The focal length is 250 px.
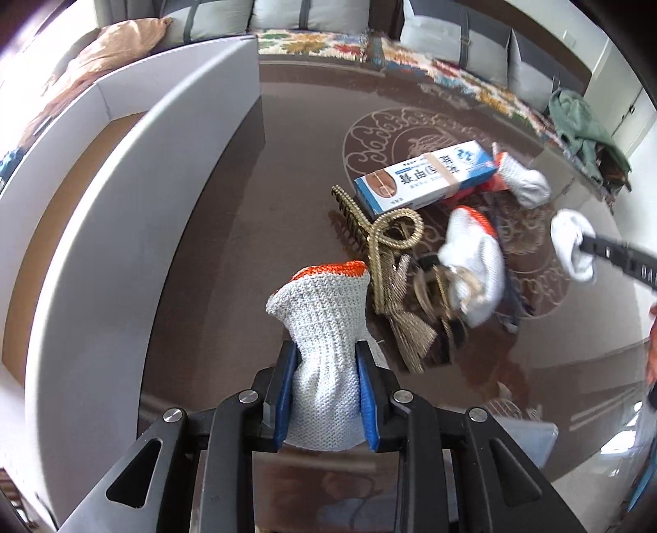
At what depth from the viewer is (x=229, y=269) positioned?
0.184 meters

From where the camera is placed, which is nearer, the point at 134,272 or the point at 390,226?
the point at 134,272

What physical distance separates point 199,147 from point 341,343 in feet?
0.663

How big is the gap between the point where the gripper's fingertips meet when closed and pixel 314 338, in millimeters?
28

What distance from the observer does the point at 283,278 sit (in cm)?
18.5

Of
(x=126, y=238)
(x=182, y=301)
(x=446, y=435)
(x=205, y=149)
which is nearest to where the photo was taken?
(x=446, y=435)

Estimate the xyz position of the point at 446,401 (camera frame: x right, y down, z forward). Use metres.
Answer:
(0.094, 0.088, 0.159)

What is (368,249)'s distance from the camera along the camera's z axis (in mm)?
174

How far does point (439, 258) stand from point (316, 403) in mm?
130

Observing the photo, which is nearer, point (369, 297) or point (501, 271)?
point (501, 271)

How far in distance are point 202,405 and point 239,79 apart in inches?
12.63

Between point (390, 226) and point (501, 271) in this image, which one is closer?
point (501, 271)

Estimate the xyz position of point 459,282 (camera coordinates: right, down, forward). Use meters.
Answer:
(0.084, -0.001, 0.138)

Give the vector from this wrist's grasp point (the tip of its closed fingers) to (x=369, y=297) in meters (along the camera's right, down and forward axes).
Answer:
(0.036, -0.025, 0.053)

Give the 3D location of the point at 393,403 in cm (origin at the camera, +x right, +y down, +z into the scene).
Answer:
(2.4, 3.9, 7.5)

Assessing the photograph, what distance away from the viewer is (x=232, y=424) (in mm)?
64

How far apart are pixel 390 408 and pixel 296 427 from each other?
3.9 centimetres

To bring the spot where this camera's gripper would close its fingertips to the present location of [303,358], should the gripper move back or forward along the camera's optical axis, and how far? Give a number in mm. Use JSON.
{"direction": "back", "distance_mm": 26}

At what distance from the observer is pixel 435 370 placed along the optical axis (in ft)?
0.550

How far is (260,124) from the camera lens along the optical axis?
255 mm

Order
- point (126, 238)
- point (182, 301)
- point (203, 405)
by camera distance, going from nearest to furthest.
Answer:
point (126, 238) → point (203, 405) → point (182, 301)

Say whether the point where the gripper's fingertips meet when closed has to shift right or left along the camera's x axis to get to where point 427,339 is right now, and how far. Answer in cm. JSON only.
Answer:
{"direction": "right", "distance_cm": 6.3}

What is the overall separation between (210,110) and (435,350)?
0.275 m

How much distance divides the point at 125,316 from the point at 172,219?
3.32 inches

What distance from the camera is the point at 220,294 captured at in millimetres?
176

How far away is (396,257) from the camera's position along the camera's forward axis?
173 millimetres

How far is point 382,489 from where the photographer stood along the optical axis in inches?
5.19
